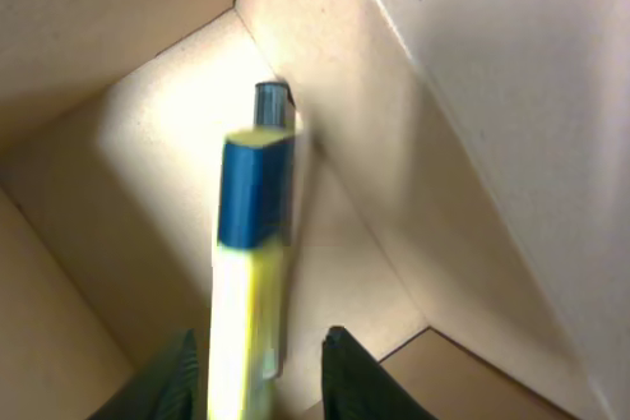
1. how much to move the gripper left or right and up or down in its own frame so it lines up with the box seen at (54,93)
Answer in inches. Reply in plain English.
The in-plane displacement from the gripper axis to the box seen at (54,93) amounts to 3.0 in left and 1.8 in up.
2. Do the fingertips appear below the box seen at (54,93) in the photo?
Yes.
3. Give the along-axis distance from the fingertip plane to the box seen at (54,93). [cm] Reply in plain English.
To be level with the box seen at (54,93), the gripper must still advance 8.2 cm.
